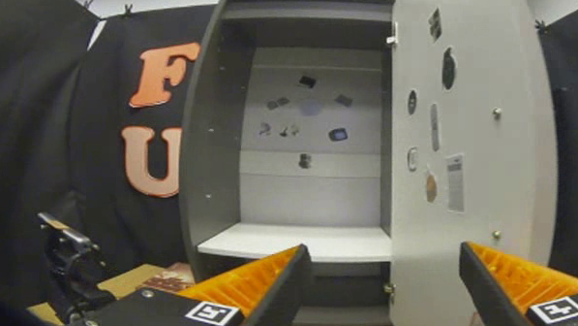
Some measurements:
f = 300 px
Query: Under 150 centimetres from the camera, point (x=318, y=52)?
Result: Yes.
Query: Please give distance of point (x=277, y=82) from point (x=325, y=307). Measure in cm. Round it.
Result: Approximately 68 centimetres.
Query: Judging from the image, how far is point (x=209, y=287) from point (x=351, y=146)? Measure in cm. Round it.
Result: Approximately 73 centimetres.
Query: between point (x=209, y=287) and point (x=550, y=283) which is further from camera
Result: Point (x=209, y=287).
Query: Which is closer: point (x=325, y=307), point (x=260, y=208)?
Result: Point (x=325, y=307).
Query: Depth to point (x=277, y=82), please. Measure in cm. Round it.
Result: Approximately 83 centimetres.
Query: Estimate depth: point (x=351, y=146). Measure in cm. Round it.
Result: Approximately 80 centimetres.
